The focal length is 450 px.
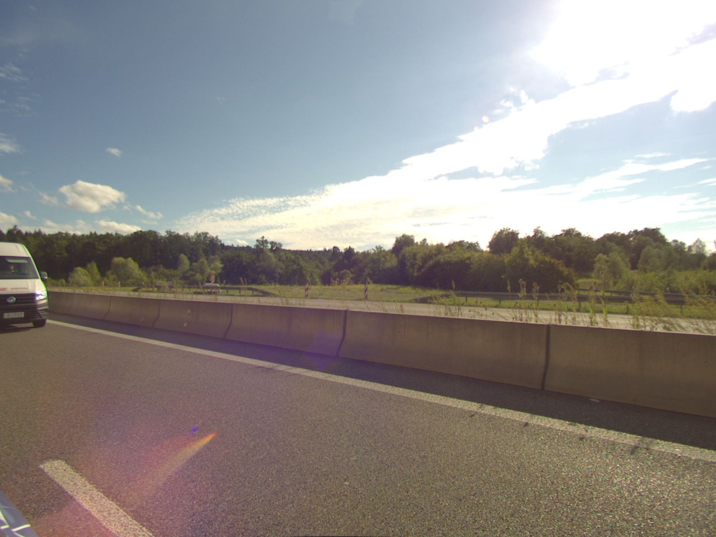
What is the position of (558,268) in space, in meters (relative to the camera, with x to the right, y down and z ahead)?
(16.05, -0.04, 36.45)

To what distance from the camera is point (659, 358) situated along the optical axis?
5.14m

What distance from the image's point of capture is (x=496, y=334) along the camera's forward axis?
633cm

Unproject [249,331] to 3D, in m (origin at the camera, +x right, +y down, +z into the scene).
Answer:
(-2.38, 1.35, 9.70)

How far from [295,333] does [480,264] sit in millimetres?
34281

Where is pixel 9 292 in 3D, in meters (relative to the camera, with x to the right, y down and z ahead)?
(-10.34, 0.69, 12.83)

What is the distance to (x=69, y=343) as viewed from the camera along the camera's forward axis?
985 centimetres

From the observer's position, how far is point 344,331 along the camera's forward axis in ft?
26.6

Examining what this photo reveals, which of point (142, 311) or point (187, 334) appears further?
point (142, 311)

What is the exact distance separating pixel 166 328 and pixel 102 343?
6.83 ft

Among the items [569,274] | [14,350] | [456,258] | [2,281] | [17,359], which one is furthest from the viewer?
[456,258]

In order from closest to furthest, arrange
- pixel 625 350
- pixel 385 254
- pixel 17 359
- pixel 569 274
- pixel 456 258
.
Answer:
pixel 625 350
pixel 17 359
pixel 569 274
pixel 456 258
pixel 385 254

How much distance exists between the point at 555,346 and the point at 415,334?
2.08 metres

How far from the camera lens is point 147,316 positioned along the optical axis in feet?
42.1

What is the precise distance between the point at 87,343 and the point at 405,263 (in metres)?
50.6

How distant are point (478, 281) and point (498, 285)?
214cm

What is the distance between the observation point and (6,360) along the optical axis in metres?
7.88

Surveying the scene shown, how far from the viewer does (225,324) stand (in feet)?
34.1

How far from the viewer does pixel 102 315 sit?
48.9 feet

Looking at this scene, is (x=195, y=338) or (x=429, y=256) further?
(x=429, y=256)

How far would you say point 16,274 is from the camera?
13942mm

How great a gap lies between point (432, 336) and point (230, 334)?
16.7 feet
